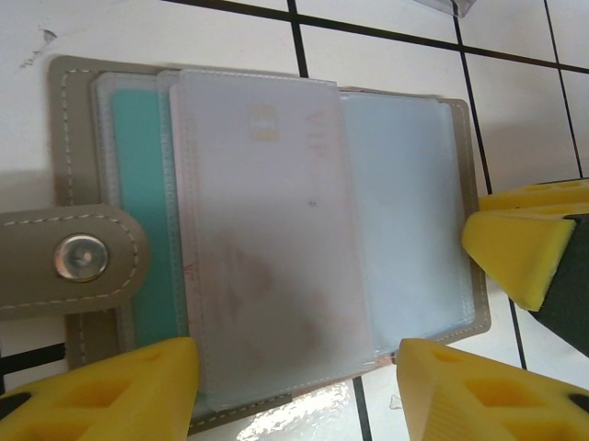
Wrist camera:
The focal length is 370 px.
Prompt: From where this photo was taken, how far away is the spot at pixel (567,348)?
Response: Around 7.8 in

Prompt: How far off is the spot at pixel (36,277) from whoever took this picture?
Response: Around 2.9 in

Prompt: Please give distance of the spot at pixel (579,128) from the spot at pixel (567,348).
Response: Around 5.6 in

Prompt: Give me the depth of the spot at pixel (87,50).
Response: Around 3.9 in

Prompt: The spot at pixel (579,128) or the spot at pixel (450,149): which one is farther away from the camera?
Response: The spot at pixel (579,128)

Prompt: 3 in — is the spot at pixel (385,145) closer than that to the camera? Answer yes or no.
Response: No

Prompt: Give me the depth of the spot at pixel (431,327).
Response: Around 5.5 in

